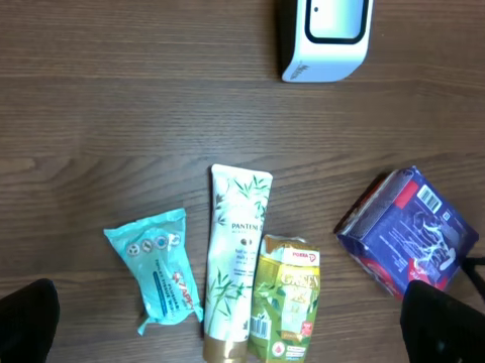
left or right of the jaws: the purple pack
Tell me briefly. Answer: Right, no doubt.
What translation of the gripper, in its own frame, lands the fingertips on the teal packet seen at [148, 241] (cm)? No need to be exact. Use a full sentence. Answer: The gripper should go 8 cm left, 13 cm down and 21 cm forward.
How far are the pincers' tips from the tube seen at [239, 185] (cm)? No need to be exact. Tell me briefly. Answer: Distance is 28 cm.
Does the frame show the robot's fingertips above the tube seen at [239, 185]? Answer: No.
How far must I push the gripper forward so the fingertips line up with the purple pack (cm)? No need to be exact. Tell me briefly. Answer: 24 cm from the fingertips.
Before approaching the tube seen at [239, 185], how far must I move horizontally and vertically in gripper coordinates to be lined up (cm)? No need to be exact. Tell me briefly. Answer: Go 2 cm right and 9 cm down.
